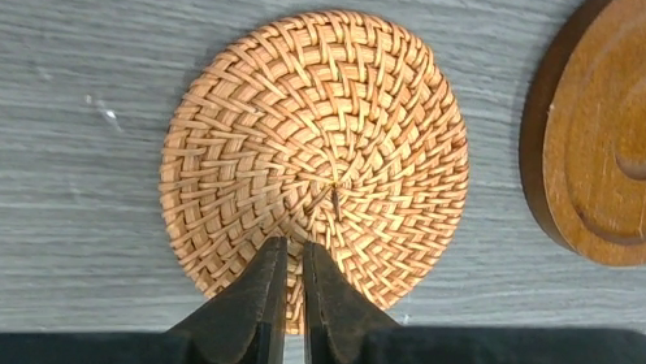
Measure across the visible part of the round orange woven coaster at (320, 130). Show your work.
Physical size ≈ 9.3 cm
Edge pixels: (164, 210), (464, 128)
Size in pixels = √((464 - 164)² + (210 - 128)²) = 311 px
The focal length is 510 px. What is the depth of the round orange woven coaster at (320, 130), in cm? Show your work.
Distance = focal length · physical size / size in pixels = 510 · 9.3 / 311 = 15.3 cm
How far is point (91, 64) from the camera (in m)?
0.128
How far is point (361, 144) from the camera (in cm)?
14.8
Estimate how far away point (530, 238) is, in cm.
19.0
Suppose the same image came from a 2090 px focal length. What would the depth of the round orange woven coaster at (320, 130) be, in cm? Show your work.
Distance = focal length · physical size / size in pixels = 2090 · 9.3 / 311 = 62.5 cm
